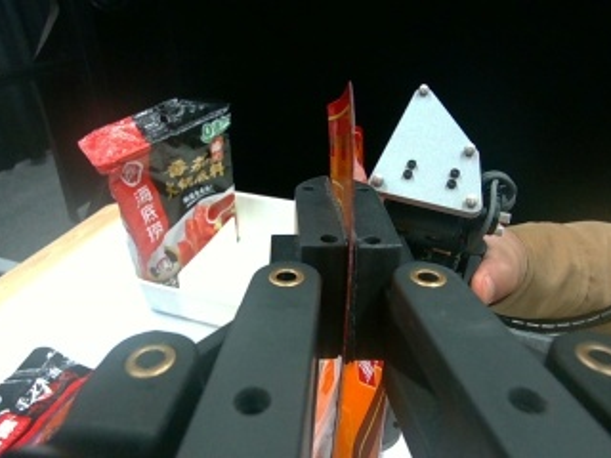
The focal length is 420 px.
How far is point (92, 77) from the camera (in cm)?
130.4
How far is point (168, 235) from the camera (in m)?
0.436
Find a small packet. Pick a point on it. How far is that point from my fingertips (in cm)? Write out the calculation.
Where the fingertips would meet: at (323, 211), depth ≈ 10.8 cm
Small packet: at (161, 153), depth ≈ 39.2 cm
Ahead = object depth - fingertip depth = 39.2 - 10.8 = 28.4 cm
Right of the fingertips ≈ -14.1 cm
Down from the fingertips ≈ -6.7 cm
Total distance = √(ahead² + right² + down²) = √(28.4² + (-14.1)² + (-6.7)²) = 32.4 cm
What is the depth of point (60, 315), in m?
0.461
